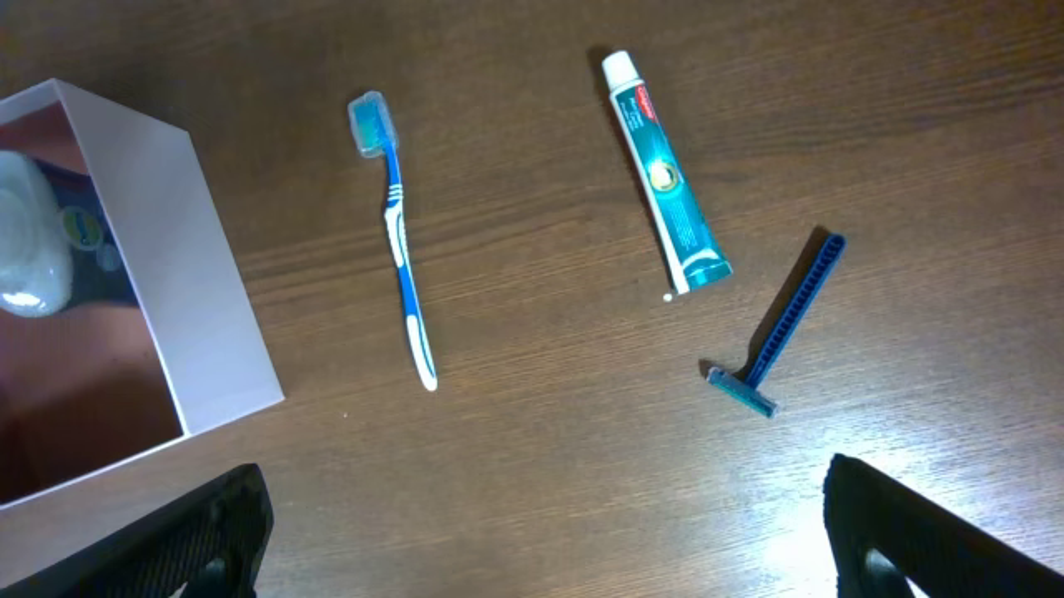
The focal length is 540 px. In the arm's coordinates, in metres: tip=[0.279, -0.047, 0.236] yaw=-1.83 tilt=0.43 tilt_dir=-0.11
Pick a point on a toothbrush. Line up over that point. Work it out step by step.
Toothbrush: at (368, 110)
Going straight down, the gripper lands at: (556, 351)
Offset right in the image ≈ -0.118 m
Offset up in the image ≈ 0.151 m
Image right, in the arm's axes = (cos(yaw), sin(yaw)) = (cos(-1.83), sin(-1.83)) = (-0.256, -0.967)
Image up, in the arm's axes = (-sin(yaw), cos(yaw)) = (0.967, -0.256)
Move = offset right × image right + offset up × image up = -0.118 × (-0.256, -0.967) + 0.151 × (0.967, -0.256) = (0.176, 0.075) m
Target = tip + move = (0.279, -0.047) + (0.176, 0.075) = (0.455, 0.028) m
Distance to move = √(0.176² + 0.075²) = 0.191 m
Lined up before the move (within 0.02 m)? 0.191 ≥ 0.02, so no
